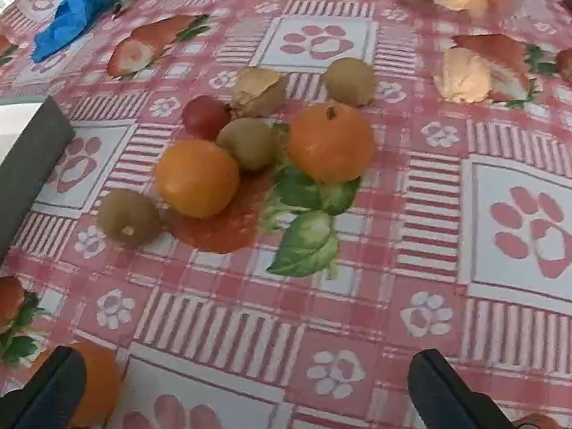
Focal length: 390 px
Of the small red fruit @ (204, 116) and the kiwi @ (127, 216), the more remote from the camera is the small red fruit.
